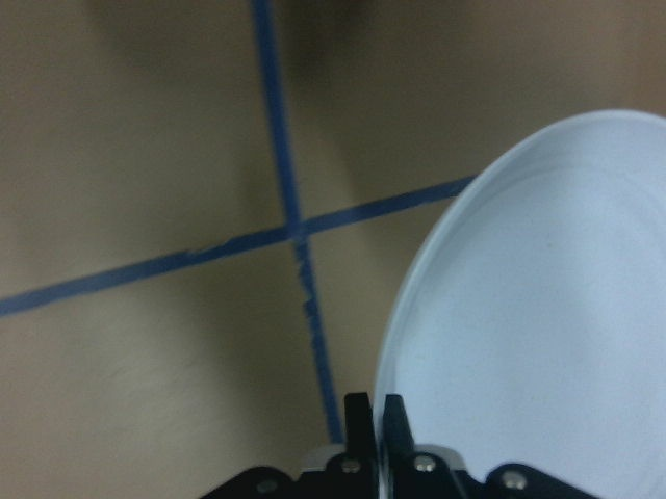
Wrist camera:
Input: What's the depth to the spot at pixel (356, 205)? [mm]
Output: ~300 mm.
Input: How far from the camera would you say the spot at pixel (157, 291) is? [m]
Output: ~0.283 m.
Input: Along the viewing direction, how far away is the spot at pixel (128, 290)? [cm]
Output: ~27.8 cm.
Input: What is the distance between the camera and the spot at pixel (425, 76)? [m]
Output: ~0.290 m.
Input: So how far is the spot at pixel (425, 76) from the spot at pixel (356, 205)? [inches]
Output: ~3.4 in.
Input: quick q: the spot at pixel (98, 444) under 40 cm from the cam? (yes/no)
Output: Yes.
